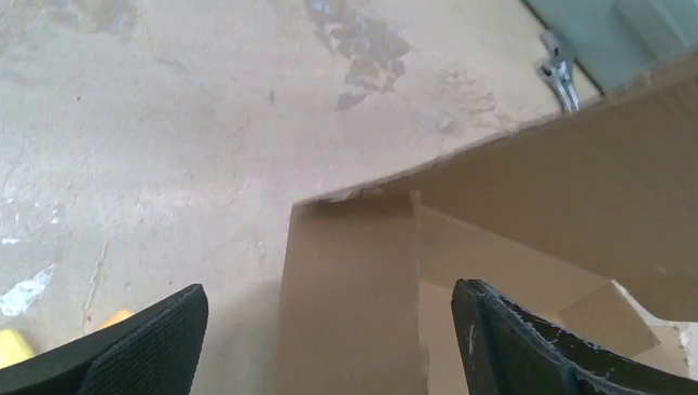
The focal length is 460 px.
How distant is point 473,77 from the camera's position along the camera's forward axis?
459mm

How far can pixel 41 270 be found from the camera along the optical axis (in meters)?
0.23

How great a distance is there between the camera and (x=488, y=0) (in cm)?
52.1

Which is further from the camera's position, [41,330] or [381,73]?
[381,73]

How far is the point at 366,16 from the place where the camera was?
1.358 ft

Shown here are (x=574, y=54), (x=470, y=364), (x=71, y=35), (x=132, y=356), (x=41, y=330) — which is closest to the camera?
(x=132, y=356)

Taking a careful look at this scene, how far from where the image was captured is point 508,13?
0.53m

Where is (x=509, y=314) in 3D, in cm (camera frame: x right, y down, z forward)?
(4.0, 2.9, 11.3)

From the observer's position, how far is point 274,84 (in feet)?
1.12

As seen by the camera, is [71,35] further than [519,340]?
Yes

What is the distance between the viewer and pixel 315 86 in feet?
1.18

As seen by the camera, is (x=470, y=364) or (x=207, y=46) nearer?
(x=470, y=364)

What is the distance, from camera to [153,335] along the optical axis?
0.10m

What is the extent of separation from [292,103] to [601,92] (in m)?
0.43

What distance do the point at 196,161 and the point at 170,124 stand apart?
28mm

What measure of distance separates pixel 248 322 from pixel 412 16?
0.32 metres

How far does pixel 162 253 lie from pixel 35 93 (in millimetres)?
112

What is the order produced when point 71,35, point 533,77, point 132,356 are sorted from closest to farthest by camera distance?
point 132,356, point 71,35, point 533,77

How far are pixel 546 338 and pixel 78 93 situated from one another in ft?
0.92

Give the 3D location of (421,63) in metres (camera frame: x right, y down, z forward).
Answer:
(0.067, -0.123, 0.428)

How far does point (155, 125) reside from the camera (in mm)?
288

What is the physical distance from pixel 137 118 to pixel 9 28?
81 millimetres

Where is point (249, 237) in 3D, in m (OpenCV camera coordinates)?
(-0.062, 0.025, 0.291)
